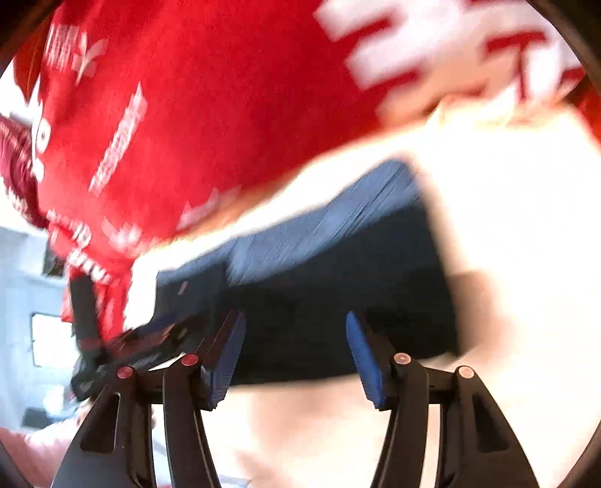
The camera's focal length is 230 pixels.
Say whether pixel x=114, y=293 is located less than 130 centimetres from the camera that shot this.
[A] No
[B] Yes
[B]
